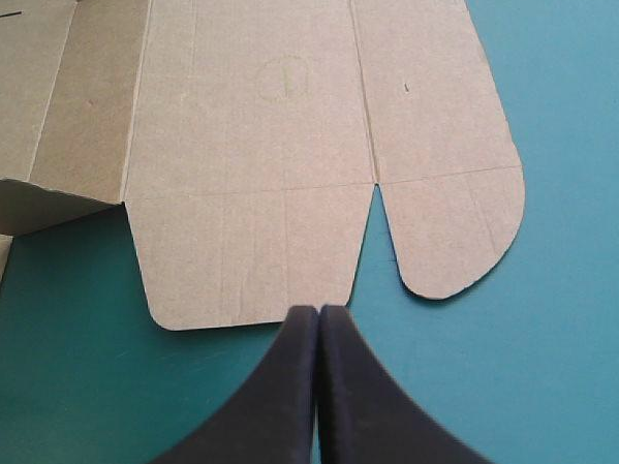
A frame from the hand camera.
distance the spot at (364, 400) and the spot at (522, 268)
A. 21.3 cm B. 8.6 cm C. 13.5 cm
A
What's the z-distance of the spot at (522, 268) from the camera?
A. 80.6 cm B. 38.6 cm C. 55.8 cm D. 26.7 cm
D
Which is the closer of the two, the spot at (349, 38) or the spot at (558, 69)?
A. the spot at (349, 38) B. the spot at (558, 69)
B
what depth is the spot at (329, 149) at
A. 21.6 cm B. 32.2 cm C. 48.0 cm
B
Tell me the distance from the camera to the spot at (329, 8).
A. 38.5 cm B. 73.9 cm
A
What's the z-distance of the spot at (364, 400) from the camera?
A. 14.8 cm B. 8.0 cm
B
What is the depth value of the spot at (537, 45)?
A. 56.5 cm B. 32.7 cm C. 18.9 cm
B
